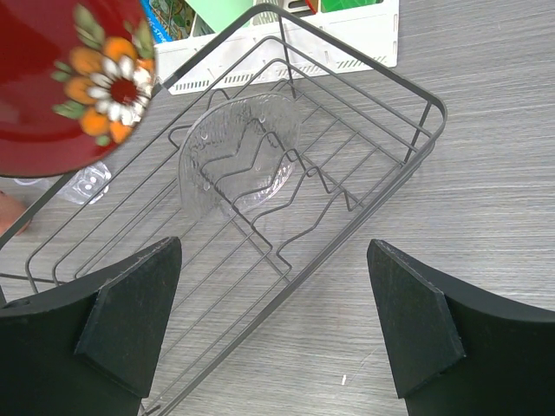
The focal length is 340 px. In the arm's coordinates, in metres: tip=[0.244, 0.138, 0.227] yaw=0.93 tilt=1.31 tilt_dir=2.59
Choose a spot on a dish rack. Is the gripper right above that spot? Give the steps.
Dish rack: at (245, 259)
Spot straight below the gripper: (342, 309)
Gap right in the picture: about -0.103 m
Gap up in the picture: about 0.058 m
Picture right, in the arm's axes = (cos(yaw), sin(yaw)) = (cos(0.93), sin(0.93)) = (0.598, 0.802)
Picture up, in the arm's axes = (-sin(yaw), cos(yaw)) = (-0.802, 0.598)
Move = gap right * picture right + gap up * picture up = -0.103 * (0.598, 0.802) + 0.058 * (-0.802, 0.598) = (-0.108, -0.048) m
Goal = tip + move = (0.244, 0.138) + (-0.108, -0.048) = (0.136, 0.090) m
Length of the move = sqrt((-0.108)^2 + (-0.048)^2) = 0.118 m
Lined up (within 0.02 m)? 0.118 >= 0.02, so no
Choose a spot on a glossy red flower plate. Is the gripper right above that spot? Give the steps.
Glossy red flower plate: at (78, 65)
Spot straight below the gripper: (342, 309)
Gap right in the picture: about -0.136 m
Gap up in the picture: about 0.138 m
Picture right, in the arm's axes = (cos(yaw), sin(yaw)) = (cos(0.93), sin(0.93)) = (0.598, 0.802)
Picture up, in the arm's axes = (-sin(yaw), cos(yaw)) = (-0.802, 0.598)
Move = gap right * picture right + gap up * picture up = -0.136 * (0.598, 0.802) + 0.138 * (-0.802, 0.598) = (-0.192, -0.027) m
Goal = tip + move = (0.244, 0.138) + (-0.192, -0.027) = (0.052, 0.111) m
Length of the move = sqrt((-0.192)^2 + (-0.027)^2) = 0.194 m
Lined up (within 0.02 m)? 0.194 >= 0.02, so no
